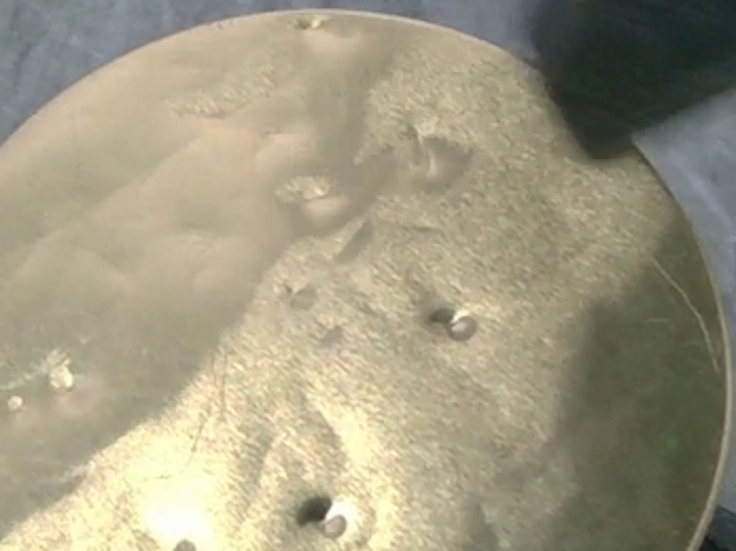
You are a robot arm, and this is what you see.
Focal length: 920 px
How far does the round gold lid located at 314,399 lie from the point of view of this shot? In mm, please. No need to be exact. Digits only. 85
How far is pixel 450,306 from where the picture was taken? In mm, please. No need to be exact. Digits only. 90
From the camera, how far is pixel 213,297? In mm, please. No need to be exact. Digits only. 91
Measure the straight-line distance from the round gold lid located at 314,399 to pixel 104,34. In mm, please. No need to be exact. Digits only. 141
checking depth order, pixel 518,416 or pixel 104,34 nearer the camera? pixel 518,416
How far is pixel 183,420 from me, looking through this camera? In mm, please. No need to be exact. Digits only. 84
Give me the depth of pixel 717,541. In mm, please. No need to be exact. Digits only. 96
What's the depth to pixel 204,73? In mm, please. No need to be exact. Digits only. 105
